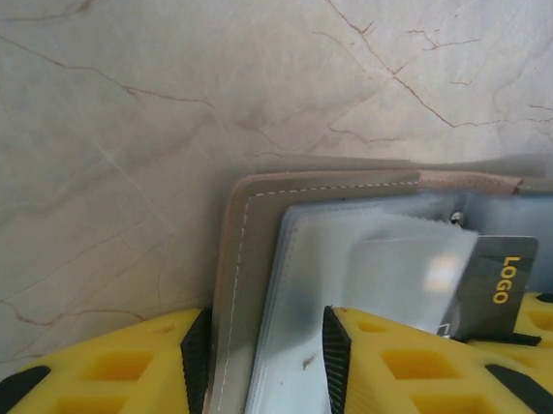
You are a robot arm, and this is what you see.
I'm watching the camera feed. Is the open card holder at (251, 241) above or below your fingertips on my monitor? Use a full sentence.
In the camera image, the open card holder at (251, 241) is above the fingertips.
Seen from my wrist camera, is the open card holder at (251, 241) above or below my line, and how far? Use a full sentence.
In the wrist view, the vertical jog that puts the tool tip in line with the open card holder at (251, 241) is 0.9 in up.
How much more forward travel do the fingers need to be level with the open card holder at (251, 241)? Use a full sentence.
In the pointing direction, the distance still to close between the jaws and the open card holder at (251, 241) is 0.2 in.
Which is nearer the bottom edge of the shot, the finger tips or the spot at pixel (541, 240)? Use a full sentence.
The finger tips are nearer the bottom of the shot than the spot at pixel (541, 240).
